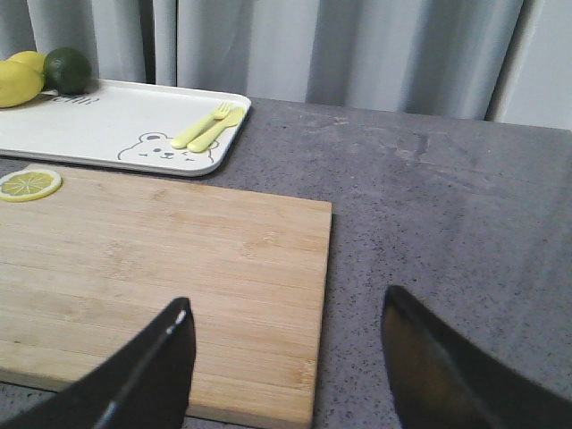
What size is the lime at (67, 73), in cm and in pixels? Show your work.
Real size ~ 6.7 cm
Edges: (67, 47), (67, 94)
Size in the image = 94 - 47 = 47 px
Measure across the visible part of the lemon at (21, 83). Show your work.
Real size ~ 5.3 cm
Edges: (21, 63), (21, 103)
Size in the image = 103 - 63 = 40 px
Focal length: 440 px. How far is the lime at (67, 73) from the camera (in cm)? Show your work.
Distance = focal length * real size / size in the image = 440 * 6.7 / 47 = 62.7 cm
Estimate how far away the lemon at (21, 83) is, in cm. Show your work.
Distance = focal length * real size / size in the image = 440 * 5.3 / 40 = 58.3 cm
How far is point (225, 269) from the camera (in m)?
0.35
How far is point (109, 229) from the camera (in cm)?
38.6
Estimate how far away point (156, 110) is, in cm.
65.4
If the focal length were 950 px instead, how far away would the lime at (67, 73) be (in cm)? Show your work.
Distance = focal length * real size / size in the image = 950 * 6.7 / 47 = 135.4 cm
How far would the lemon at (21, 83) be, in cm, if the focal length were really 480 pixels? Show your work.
Distance = focal length * real size / size in the image = 480 * 5.3 / 40 = 63.6 cm
